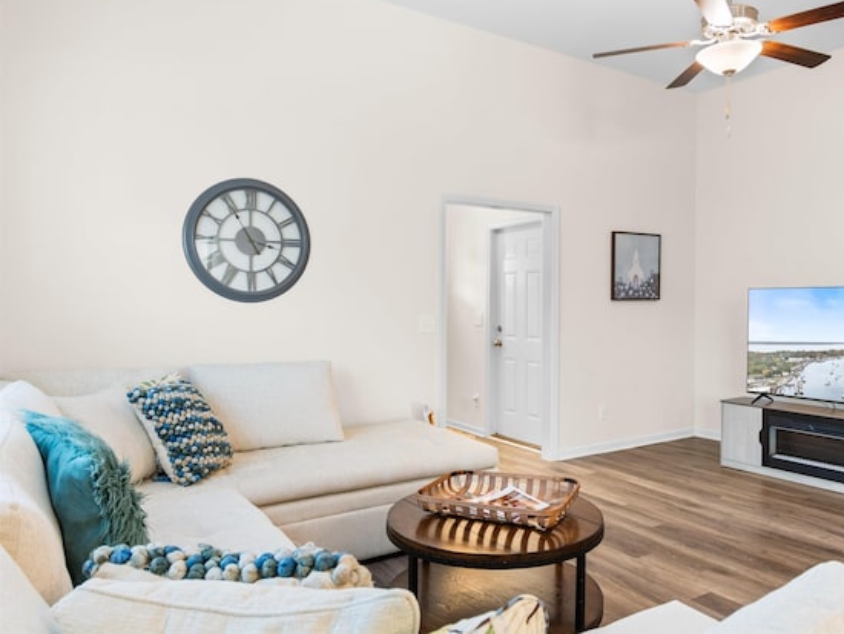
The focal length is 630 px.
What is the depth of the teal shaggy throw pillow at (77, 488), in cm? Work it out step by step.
Edges: (29, 410), (80, 583)
Real size: about 41.4 cm
Apparent size = sqrt((80 - 29)^2 + (583 - 410)^2) = 180 px
Distance = focal length * real size / apparent size = 630 * 41.4 / 180 = 144.9 cm
